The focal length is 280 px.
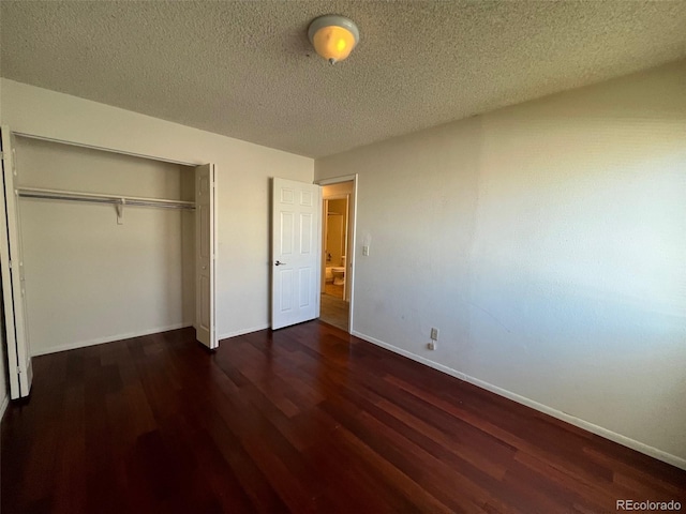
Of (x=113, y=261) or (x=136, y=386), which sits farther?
(x=113, y=261)

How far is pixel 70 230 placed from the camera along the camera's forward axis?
2.85m

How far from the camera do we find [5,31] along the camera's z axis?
151cm

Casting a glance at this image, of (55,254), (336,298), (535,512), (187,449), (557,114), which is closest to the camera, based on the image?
(535,512)

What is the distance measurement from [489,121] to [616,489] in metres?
2.62

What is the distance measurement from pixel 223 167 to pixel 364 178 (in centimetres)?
168

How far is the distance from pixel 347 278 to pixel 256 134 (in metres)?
2.84

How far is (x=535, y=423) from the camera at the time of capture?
206 centimetres

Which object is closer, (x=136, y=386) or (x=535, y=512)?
(x=535, y=512)

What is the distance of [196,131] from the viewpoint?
9.74 feet

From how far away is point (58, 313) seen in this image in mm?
2852

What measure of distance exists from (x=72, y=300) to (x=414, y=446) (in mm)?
3590

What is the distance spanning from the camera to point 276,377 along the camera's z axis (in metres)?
2.56

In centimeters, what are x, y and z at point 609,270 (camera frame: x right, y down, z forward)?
(182, 9, 188)

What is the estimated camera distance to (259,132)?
301 cm

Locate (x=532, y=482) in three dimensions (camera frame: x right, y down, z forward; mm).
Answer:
(1073, 1280, 1567)

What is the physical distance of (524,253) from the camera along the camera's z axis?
223 centimetres

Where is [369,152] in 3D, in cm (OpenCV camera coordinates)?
(32, -127, 335)

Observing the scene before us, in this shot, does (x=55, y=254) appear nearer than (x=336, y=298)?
Yes

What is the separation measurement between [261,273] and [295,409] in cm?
198

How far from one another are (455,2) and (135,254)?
376 centimetres

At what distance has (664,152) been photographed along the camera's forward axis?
1.69 meters

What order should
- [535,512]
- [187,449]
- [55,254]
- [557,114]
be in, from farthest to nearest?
[55,254] → [557,114] → [187,449] → [535,512]
